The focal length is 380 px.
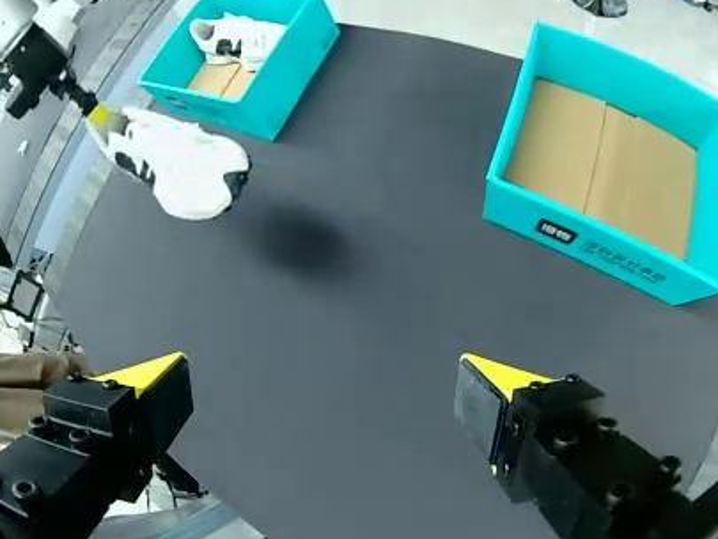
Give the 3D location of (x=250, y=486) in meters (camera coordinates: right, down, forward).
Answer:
(-0.180, 0.393, 0.563)

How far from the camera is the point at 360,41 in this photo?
67.9cm

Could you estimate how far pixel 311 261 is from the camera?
615 millimetres

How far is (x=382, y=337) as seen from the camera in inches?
22.02

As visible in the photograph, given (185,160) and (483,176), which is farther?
(483,176)

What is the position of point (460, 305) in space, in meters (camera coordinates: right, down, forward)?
(0.149, 0.055, 0.537)

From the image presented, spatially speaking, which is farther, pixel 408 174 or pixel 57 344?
pixel 57 344

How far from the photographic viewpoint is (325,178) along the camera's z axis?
2.089 feet

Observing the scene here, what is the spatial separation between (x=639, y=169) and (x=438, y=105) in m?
0.378

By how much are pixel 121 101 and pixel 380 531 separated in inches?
60.19

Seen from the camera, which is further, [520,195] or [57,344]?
[57,344]

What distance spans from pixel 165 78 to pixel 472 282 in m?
0.822

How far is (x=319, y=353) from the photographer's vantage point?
0.580 metres

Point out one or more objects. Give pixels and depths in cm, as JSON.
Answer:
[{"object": "sneaker", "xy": [183, 165], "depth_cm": 36.5}]

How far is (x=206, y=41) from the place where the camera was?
69.5 centimetres

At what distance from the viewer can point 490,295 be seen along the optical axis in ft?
1.727

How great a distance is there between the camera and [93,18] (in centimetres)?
122.6

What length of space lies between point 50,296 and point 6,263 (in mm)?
1323
